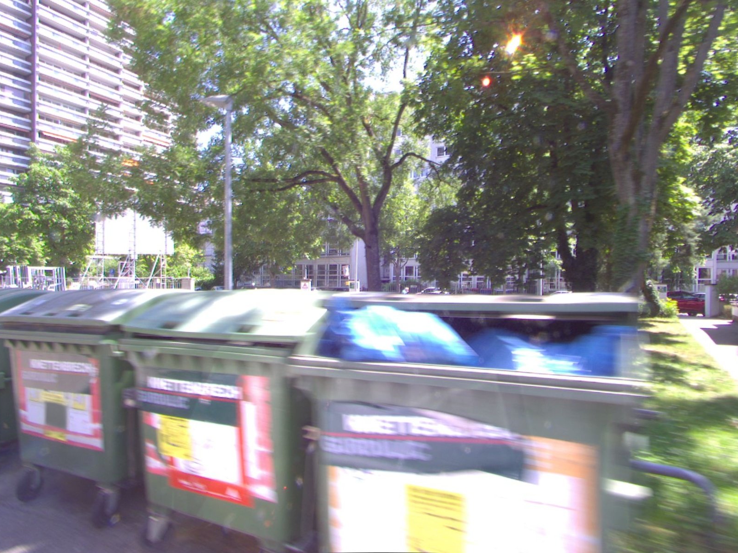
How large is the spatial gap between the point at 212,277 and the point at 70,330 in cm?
5616

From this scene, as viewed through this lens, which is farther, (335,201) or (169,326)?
(335,201)

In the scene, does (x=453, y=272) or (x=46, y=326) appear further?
(x=453, y=272)

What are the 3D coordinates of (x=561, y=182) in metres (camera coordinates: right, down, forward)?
(5.81, -2.72, 13.59)

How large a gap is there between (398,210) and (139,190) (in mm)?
12053

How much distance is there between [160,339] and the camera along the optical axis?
2.71 meters

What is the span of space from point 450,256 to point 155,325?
15.3m

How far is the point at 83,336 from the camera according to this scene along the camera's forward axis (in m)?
2.82

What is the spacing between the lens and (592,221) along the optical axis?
51.4 ft

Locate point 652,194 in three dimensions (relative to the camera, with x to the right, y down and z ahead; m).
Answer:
(6.15, -1.70, 9.69)

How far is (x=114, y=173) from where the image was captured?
1066cm

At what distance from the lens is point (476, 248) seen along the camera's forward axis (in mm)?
15929

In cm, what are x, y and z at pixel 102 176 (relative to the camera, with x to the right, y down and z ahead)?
(-598, -215, 1035)

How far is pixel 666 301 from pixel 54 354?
30513 mm

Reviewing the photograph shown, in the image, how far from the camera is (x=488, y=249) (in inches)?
618

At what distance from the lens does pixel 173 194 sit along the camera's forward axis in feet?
35.8

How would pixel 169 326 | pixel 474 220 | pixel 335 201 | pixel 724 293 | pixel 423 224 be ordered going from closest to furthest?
pixel 169 326 < pixel 335 201 < pixel 474 220 < pixel 423 224 < pixel 724 293

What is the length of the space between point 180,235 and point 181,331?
13670 mm

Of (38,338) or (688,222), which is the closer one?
(38,338)

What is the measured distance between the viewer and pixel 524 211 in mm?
15873

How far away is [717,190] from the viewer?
30.5 m

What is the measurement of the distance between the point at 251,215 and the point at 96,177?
5.31 meters

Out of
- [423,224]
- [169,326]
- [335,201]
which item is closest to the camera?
[169,326]
